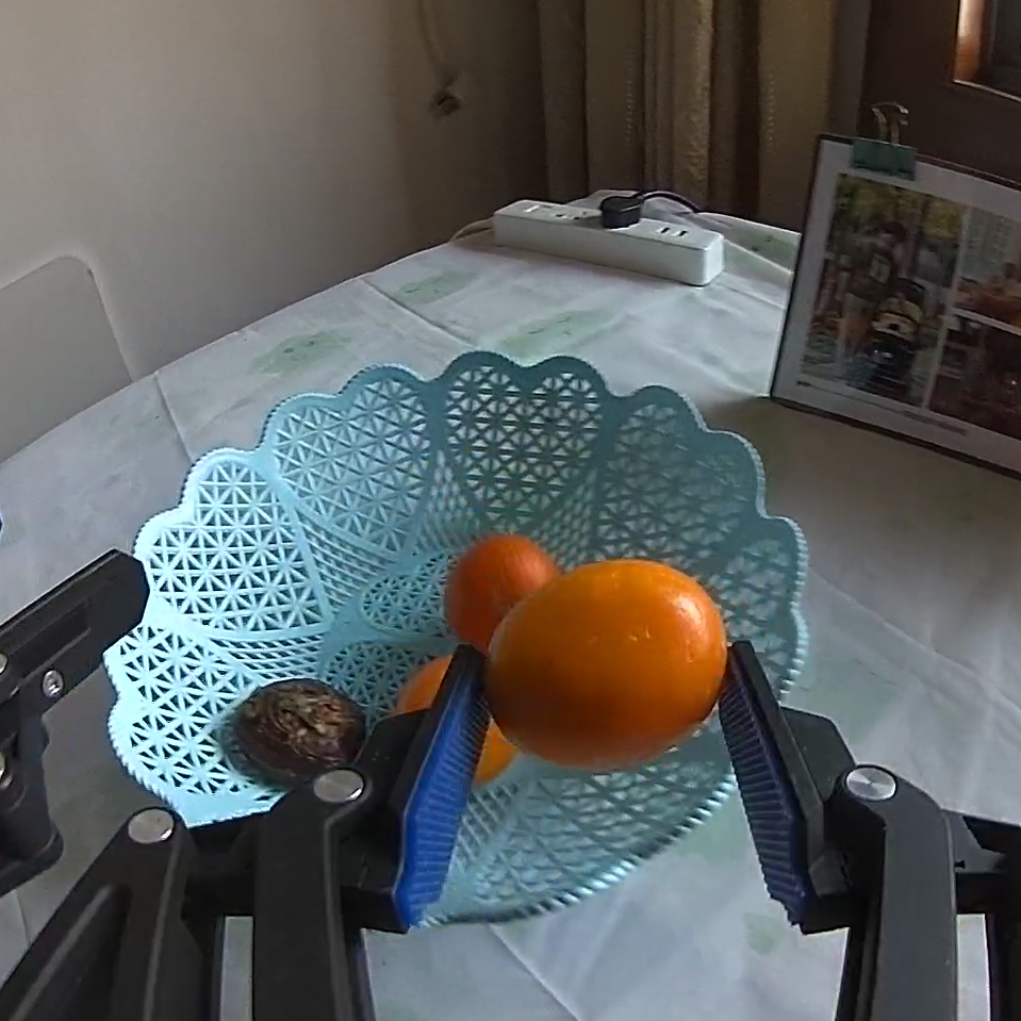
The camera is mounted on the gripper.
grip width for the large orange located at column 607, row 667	4.0 centimeters.
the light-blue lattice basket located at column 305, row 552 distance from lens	23.5 centimeters.
